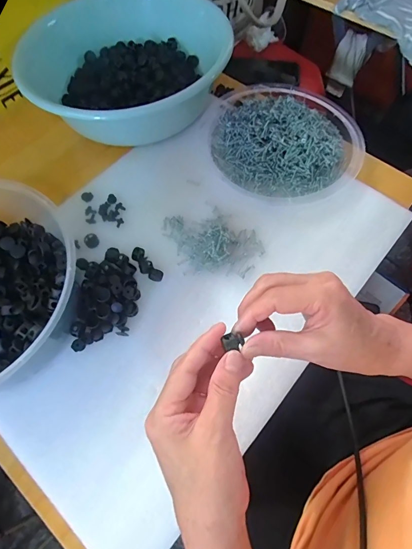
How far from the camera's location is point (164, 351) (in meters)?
0.40

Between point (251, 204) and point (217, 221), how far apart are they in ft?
0.18

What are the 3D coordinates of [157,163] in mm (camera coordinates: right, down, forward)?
(-75, -172, 526)

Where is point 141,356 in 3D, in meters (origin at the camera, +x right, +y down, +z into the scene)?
(-0.074, 0.095, 0.399)

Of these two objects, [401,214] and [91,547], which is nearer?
[91,547]

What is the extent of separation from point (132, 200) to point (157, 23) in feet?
1.08

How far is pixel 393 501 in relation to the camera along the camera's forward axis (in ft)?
0.94

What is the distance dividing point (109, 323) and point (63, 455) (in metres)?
0.14

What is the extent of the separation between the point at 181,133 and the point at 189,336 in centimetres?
32.3

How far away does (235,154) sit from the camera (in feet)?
1.65

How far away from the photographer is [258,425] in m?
0.36

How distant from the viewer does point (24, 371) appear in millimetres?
386

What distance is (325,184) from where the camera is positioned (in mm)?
482

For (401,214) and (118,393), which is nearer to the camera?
(118,393)

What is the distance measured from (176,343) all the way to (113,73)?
1.439 feet

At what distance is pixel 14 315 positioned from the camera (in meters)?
0.35

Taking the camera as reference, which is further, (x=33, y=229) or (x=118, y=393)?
(x=33, y=229)

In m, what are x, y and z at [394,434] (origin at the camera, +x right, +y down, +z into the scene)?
(0.197, 0.168, 0.358)

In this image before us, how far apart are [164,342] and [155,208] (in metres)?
0.19

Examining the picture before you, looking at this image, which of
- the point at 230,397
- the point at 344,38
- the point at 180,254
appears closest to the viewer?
the point at 230,397

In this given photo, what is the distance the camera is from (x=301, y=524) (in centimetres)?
34.7

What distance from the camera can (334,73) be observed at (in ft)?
2.51

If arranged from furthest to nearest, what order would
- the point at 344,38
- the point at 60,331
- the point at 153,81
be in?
the point at 344,38 > the point at 153,81 > the point at 60,331
